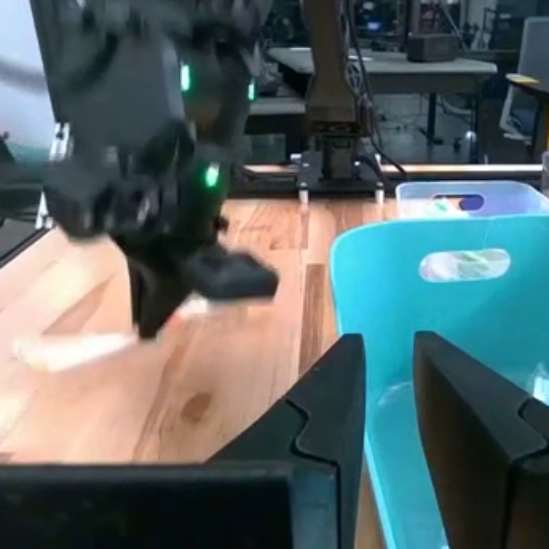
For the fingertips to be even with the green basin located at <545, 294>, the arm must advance 0.219 metres.
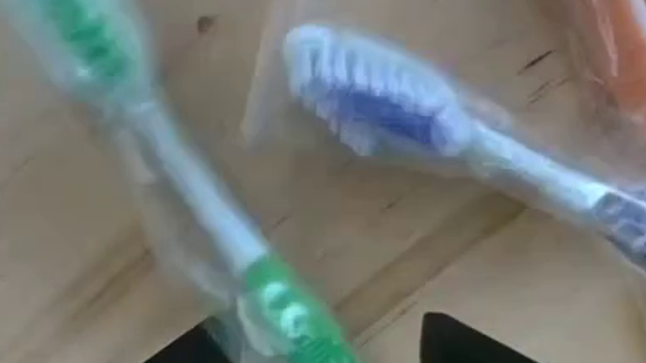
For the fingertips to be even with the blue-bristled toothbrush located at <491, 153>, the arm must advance 0.009 metres.
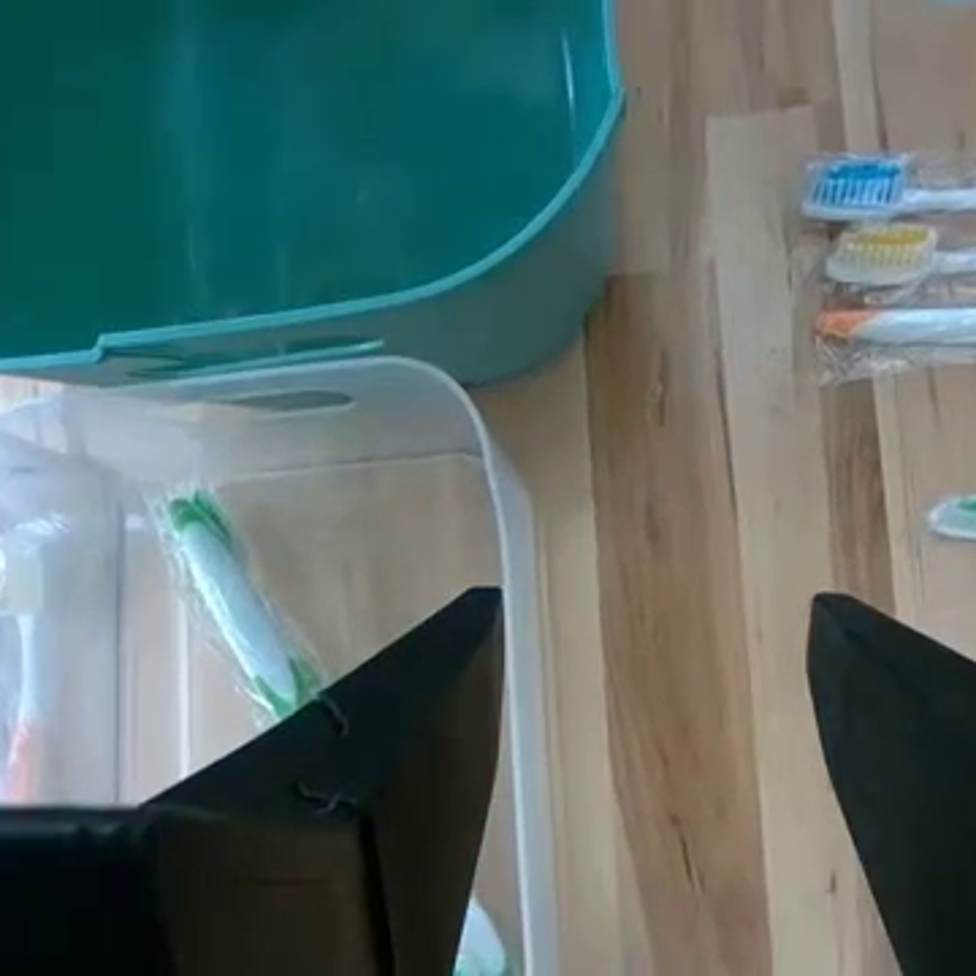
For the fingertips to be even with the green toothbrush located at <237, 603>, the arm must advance 0.144 metres.
